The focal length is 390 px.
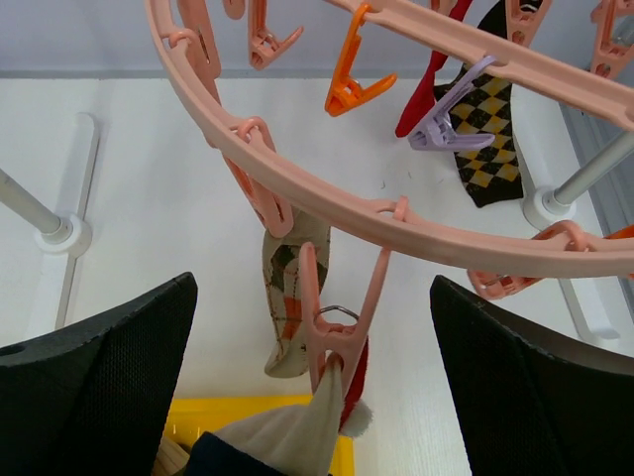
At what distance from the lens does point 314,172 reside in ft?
1.789

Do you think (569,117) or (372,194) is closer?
(372,194)

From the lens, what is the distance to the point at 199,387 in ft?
1.405

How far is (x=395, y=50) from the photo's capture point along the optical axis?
60.6 cm

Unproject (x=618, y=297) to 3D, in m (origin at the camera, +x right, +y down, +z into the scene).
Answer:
(0.374, 0.075, 0.477)

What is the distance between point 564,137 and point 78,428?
2.228 ft

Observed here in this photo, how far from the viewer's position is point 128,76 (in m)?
0.622

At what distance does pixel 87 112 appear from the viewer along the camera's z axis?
1.889 ft

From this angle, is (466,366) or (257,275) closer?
(466,366)

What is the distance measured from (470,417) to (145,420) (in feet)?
0.304

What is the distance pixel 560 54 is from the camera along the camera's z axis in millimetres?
632

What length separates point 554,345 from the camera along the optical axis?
0.083 m

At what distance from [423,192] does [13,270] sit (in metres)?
0.537

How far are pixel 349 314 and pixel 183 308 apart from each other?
1.119 feet

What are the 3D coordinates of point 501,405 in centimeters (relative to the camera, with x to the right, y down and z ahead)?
(4.4, 4.0, 9.3)

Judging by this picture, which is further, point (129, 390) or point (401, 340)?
point (401, 340)

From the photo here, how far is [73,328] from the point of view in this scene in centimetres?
9.2

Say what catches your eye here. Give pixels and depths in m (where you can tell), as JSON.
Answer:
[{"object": "dark argyle sock", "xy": [490, 171], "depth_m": 0.506}, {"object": "pink clip", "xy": [341, 327]}, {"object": "red sock", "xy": [436, 59]}, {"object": "tan argyle sock", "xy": [292, 287]}, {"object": "dark navy sock", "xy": [286, 442]}]
